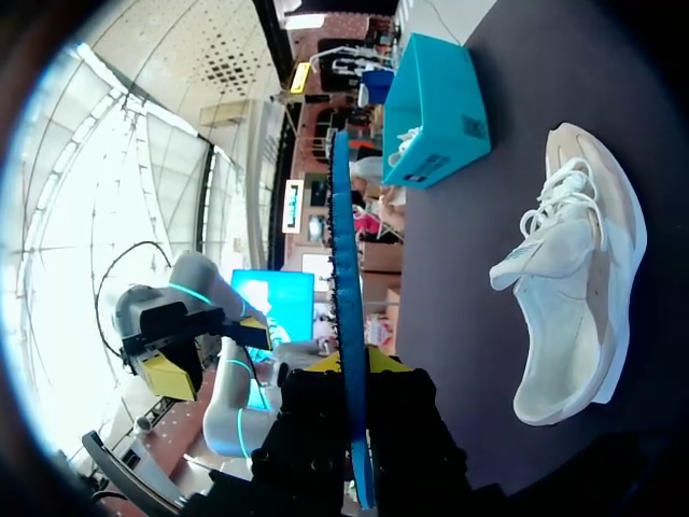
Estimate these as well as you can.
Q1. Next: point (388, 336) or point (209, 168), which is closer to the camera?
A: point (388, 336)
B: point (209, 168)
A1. A

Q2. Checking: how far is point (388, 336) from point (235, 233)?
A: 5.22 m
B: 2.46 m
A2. A

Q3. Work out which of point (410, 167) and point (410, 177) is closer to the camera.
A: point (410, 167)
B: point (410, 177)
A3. A

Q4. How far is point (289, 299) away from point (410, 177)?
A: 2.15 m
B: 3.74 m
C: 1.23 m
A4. C

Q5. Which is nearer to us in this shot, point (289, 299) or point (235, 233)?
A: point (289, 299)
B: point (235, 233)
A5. A

